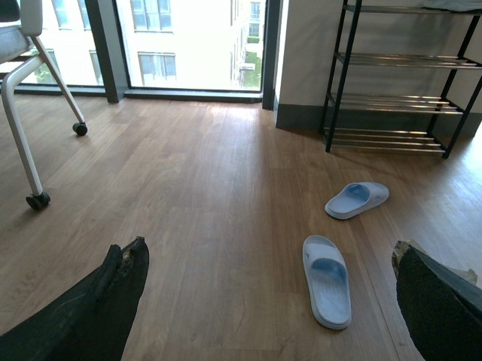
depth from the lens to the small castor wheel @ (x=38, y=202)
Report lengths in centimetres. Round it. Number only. 88
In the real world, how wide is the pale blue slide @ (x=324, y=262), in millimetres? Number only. 93
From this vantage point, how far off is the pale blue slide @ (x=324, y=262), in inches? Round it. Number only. 27
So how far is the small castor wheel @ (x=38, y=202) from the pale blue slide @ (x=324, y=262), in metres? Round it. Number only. 0.82
